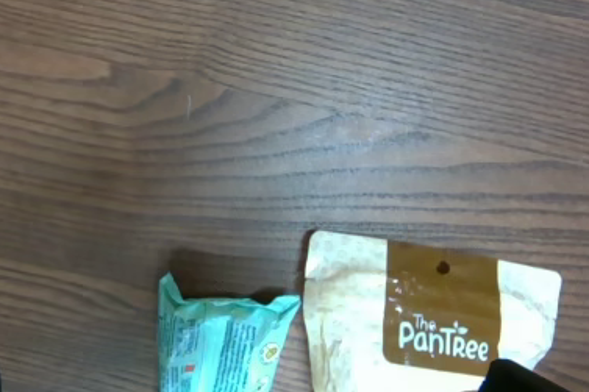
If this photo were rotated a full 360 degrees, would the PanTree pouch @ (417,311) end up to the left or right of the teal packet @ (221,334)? Right.
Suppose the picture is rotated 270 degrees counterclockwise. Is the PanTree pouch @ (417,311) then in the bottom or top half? Bottom.
